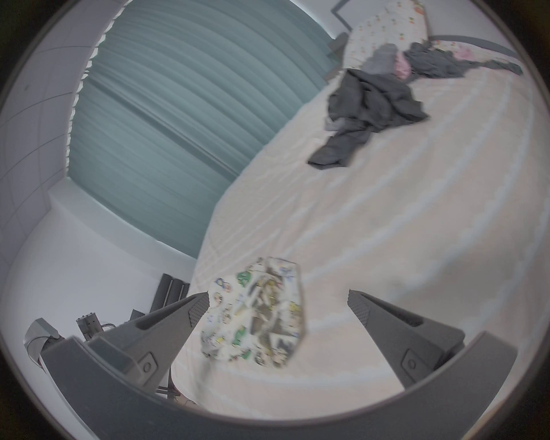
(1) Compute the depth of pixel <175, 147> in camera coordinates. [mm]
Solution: 1250mm
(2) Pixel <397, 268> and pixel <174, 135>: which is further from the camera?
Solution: pixel <174, 135>
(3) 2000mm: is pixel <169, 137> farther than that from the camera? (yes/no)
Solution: no
